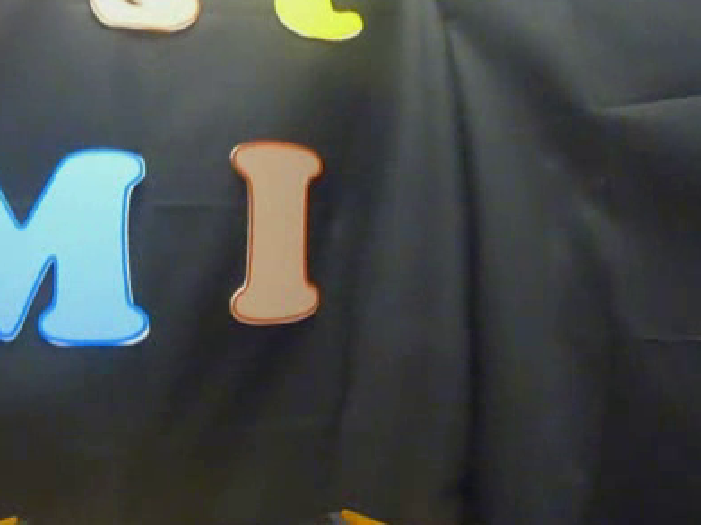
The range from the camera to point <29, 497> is 28.0 in.
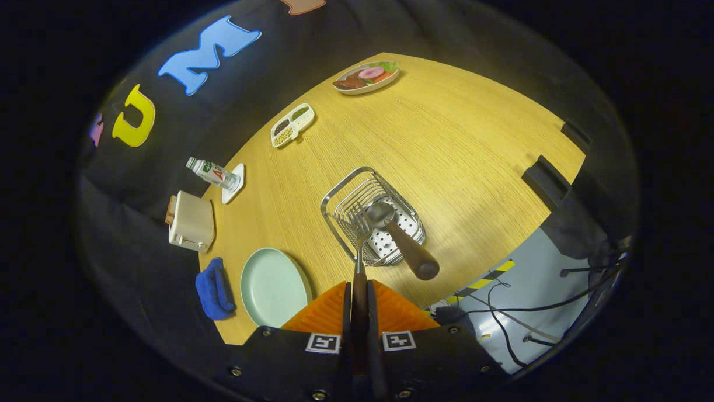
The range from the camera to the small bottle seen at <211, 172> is 19.2 in.
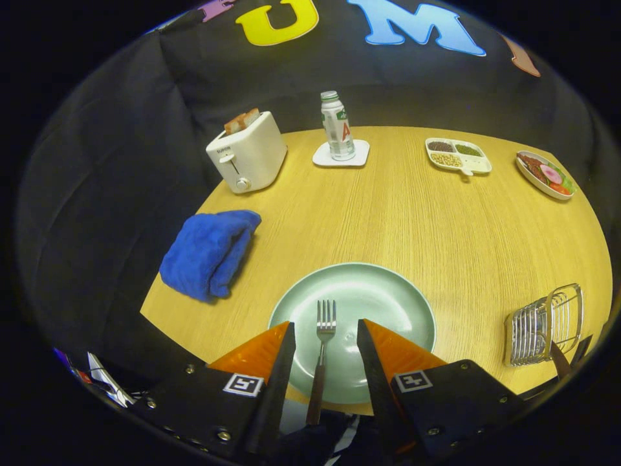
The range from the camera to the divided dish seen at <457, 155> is 16.2 in.
